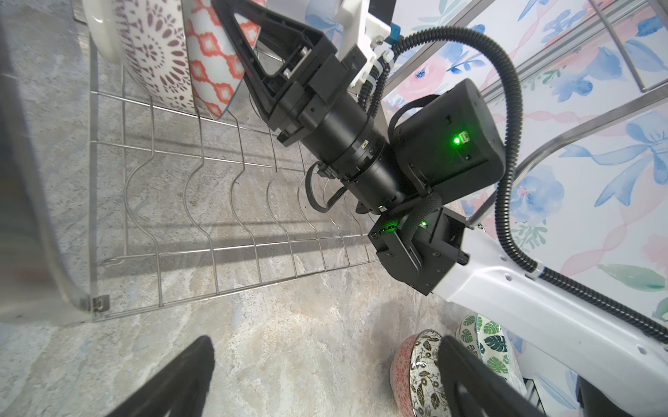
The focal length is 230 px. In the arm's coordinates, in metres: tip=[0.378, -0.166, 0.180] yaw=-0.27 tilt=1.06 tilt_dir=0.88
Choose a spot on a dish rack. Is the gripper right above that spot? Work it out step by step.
Dish rack: pixel (228, 246)
Going straight down, the gripper lands at: (218, 342)
Offset right in the image ≈ -0.007 m, ignoring height (the point only appears right of the landing spot because of the viewpoint)
Offset up in the image ≈ 0.084 m
Image right, in the arm's axes = (cos(yaw), sin(yaw)) = (cos(-0.27), sin(-0.27)) = (0.964, -0.267)
Image up, in the arm's axes = (-sin(yaw), cos(yaw)) = (0.267, 0.964)
Move = offset right × image right + offset up × image up = -0.007 × (0.964, -0.267) + 0.084 × (0.267, 0.964) = (0.016, 0.083) m
Goal = tip + move = (0.378, -0.166) + (0.016, 0.083) = (0.394, -0.083) m
Length of the move = √(0.016² + 0.083²) = 0.085 m
Lined up (within 0.02 m)? 0.085 ≥ 0.02, so no
